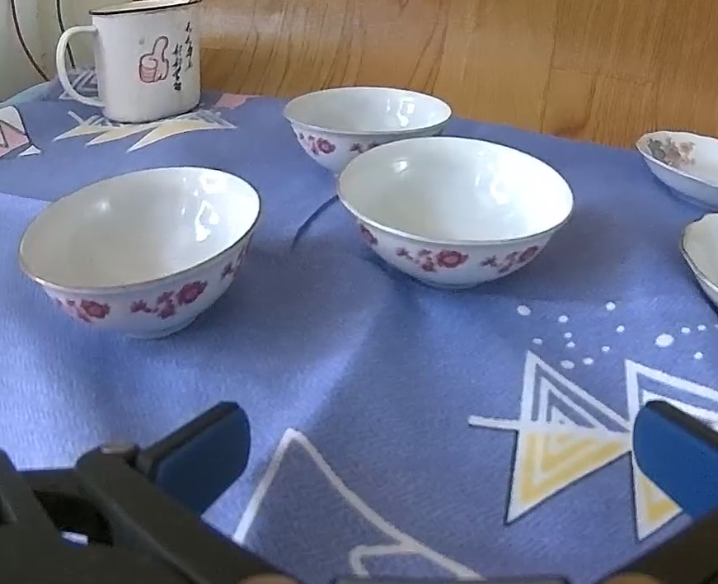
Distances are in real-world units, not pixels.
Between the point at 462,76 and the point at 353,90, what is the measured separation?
0.14 metres

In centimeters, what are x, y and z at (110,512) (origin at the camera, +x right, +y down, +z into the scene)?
(-3.7, 3.2, 8.0)

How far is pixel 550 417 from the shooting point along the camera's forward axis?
0.599 feet

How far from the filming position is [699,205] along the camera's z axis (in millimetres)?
317

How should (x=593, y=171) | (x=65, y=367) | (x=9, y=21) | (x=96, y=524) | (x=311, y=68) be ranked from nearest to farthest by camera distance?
1. (x=96, y=524)
2. (x=65, y=367)
3. (x=593, y=171)
4. (x=311, y=68)
5. (x=9, y=21)

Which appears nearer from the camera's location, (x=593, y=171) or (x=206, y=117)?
(x=593, y=171)

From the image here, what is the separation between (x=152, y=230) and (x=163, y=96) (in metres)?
0.23

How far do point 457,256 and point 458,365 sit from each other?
0.124 feet

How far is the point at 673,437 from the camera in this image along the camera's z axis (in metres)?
0.11

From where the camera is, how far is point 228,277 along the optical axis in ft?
0.68

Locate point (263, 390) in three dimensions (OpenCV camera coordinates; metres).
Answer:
(-0.030, 0.031, 0.191)

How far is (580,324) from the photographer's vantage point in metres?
0.22

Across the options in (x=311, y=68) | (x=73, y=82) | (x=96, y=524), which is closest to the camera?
(x=96, y=524)

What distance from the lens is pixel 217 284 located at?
201 mm

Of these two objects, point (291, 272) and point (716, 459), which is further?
point (291, 272)

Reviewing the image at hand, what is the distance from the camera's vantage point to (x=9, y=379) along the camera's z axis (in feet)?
0.62

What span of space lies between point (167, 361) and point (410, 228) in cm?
11.4

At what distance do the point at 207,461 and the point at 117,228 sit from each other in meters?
0.15

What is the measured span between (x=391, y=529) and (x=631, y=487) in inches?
2.75

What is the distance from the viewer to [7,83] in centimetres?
56.0

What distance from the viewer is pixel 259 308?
22.9 centimetres

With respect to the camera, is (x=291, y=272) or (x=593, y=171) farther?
(x=593, y=171)

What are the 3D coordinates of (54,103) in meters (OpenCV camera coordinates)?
(-0.245, -0.143, 0.428)
